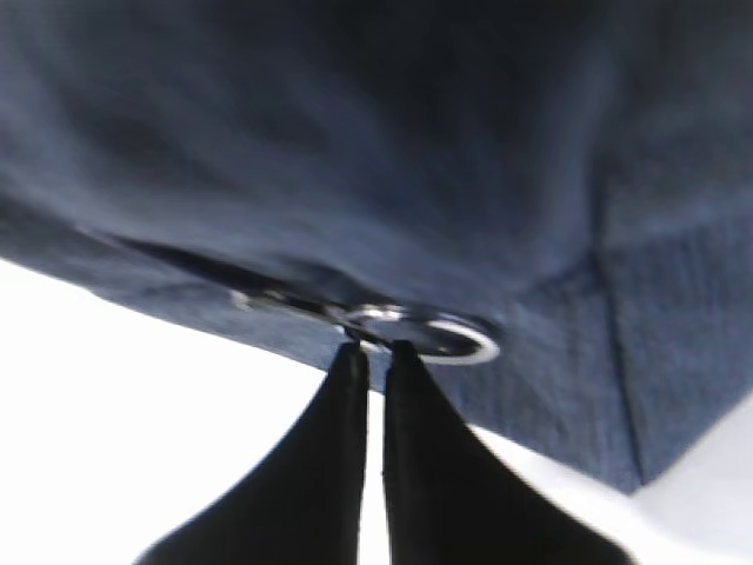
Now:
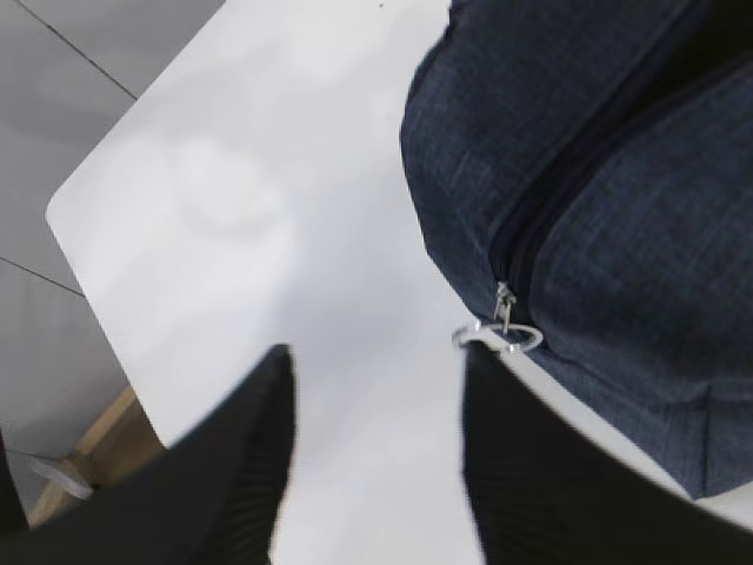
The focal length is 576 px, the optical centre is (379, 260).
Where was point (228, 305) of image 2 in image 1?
out of view
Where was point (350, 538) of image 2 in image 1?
out of view
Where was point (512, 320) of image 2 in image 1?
moved
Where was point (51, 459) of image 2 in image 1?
out of view
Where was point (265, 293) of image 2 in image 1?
out of view
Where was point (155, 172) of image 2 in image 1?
out of view
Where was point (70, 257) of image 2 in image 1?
out of view
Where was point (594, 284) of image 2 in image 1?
moved
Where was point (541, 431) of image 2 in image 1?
on the gripper
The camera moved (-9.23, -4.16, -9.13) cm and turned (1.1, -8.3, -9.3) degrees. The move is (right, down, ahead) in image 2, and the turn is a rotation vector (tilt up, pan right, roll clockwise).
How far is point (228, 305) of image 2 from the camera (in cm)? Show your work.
Same point in image 1: out of view, so can't triangulate
Depth ≈ 44.3 cm
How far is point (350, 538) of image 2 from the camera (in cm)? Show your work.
Same point in image 1: out of view, so can't triangulate
Depth ≈ 31.6 cm
